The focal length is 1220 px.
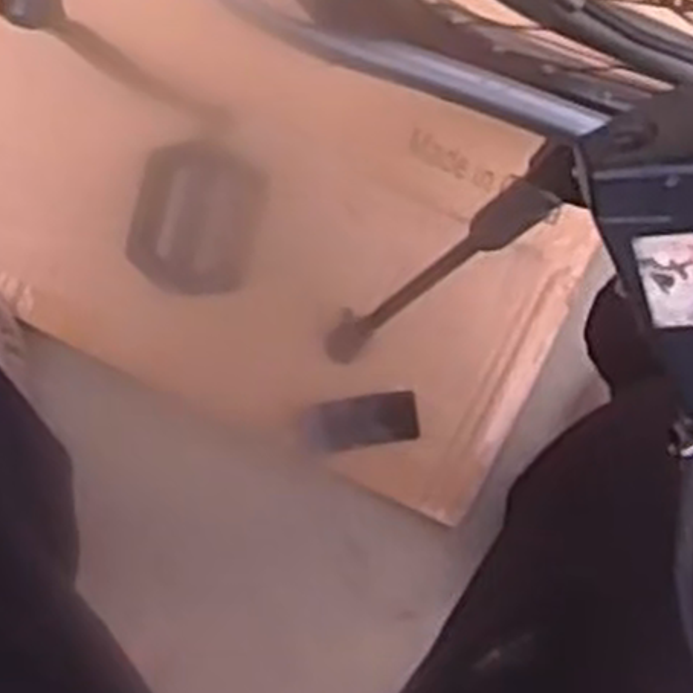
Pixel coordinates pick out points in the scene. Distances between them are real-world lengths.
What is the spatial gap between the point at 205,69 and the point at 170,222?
138mm

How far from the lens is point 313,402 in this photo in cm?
85.9

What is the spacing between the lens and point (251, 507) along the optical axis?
2.837 ft

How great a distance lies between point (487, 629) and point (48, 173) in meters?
0.504

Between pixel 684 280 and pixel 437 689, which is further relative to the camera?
pixel 437 689

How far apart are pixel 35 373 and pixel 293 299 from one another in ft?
0.633

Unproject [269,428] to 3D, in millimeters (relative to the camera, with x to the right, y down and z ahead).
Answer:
(-55, 58, 861)

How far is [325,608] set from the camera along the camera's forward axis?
87.3cm

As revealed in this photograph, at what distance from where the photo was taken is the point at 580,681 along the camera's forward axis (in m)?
0.460

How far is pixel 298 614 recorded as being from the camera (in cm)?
87.0

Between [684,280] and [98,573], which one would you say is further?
[98,573]

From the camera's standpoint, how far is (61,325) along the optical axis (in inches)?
33.58

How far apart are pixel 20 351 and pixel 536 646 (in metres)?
0.494

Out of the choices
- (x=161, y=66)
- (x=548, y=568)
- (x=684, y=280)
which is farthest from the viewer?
(x=161, y=66)

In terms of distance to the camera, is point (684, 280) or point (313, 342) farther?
point (313, 342)

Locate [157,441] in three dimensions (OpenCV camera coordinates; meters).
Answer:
(-0.135, 0.068, 0.863)

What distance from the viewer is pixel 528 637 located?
0.470 meters

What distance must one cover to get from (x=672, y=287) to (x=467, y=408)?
59.6 centimetres

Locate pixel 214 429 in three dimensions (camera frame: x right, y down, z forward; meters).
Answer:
(-0.094, 0.059, 0.862)

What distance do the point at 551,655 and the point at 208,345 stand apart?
442 millimetres

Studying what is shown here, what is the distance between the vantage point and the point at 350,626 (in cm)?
87.4

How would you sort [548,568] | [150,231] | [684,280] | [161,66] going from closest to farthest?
[684,280], [548,568], [150,231], [161,66]

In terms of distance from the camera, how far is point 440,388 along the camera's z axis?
85.7cm
